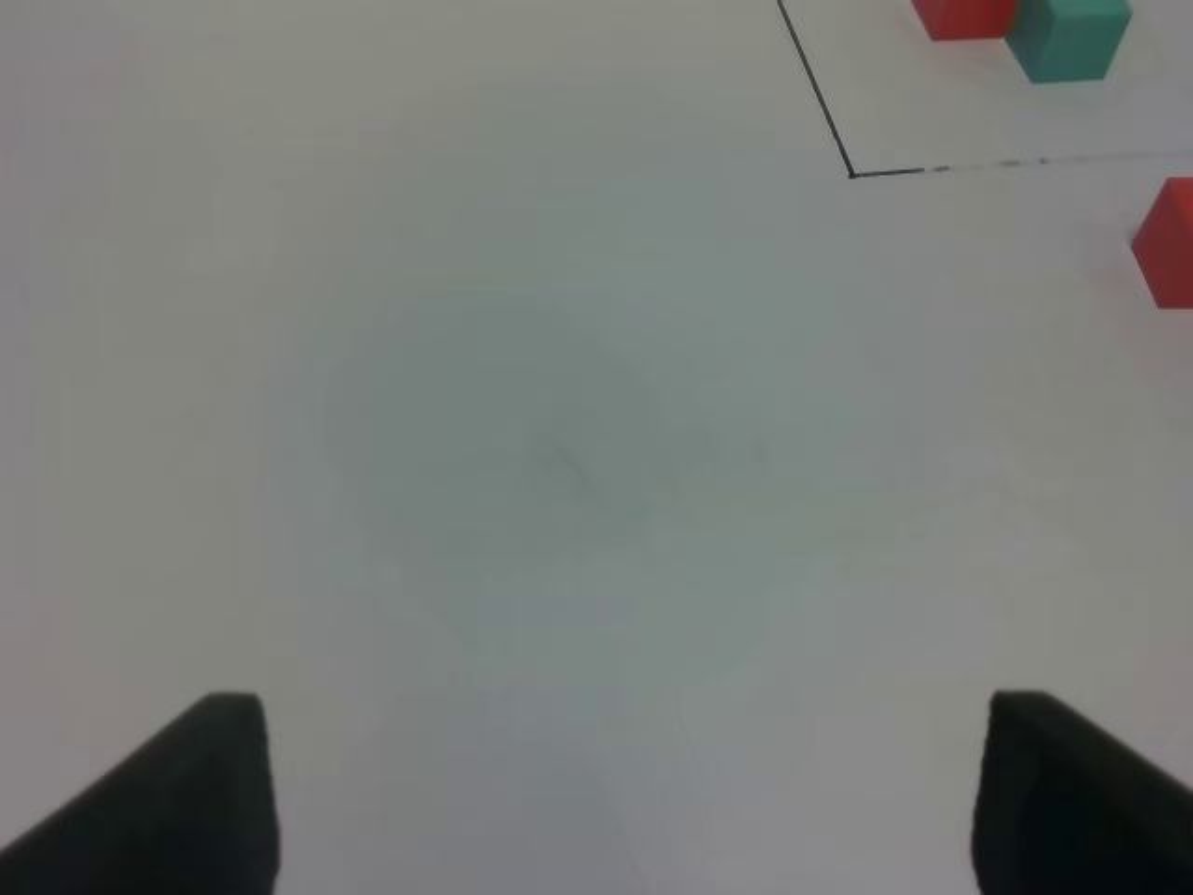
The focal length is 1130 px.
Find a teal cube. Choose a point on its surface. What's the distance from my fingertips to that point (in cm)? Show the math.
Where the fingertips would meet: at (637, 730), depth ≈ 12.4 cm
Teal cube: at (1063, 38), depth ≈ 54.5 cm
Forward = object depth - fingertip depth = 54.5 - 12.4 = 42.1 cm
Right of the fingertips ≈ 21.5 cm
Down from the fingertips ≈ -22.9 cm
Total distance = √(forward² + right² + down²) = √(42.1² + 21.5² + (-22.9)²) = 52.5 cm
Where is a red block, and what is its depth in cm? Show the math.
Pixel: (1162, 243)
Edges: (1163, 187), (1163, 306)
Size in the image = 306 - 187 = 119 px
Real size ≈ 4.9 cm
Depth = focal length · real size / size in the image = 1130 · 4.9 / 119 = 46.5 cm
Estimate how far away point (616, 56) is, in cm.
57.2
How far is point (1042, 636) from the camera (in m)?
0.380
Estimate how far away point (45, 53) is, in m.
0.557
